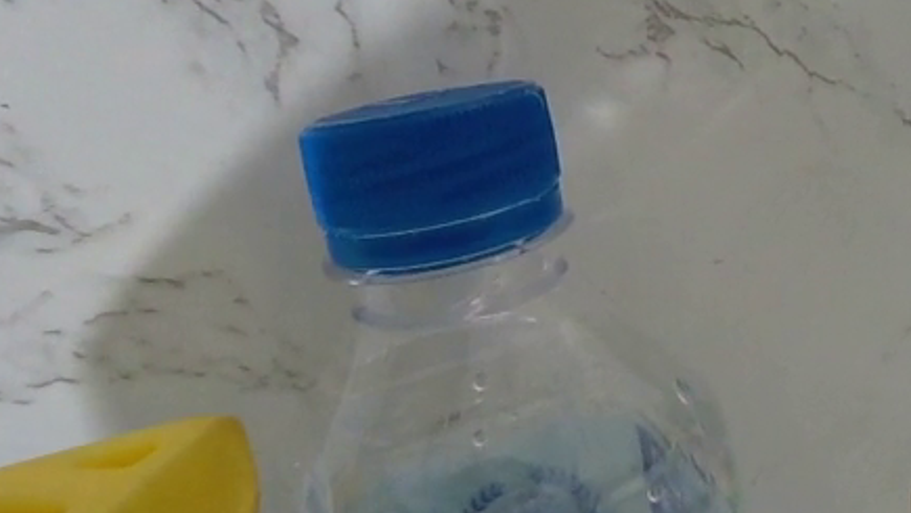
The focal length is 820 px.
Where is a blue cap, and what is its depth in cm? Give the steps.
Location: (428, 174)
Endpoints: (313, 208), (558, 151)
Apparent span = sqrt((558 - 313)**2 + (208 - 151)**2) = 252 px
Real span ~ 3.2 cm
Distance from the camera = focal length * real span / apparent span = 820 * 3.2 / 252 = 10.4 cm
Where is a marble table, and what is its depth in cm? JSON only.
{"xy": [853, 26], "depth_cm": 15.8}
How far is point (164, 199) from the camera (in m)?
0.12
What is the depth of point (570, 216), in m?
0.14
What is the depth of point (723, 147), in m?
0.15
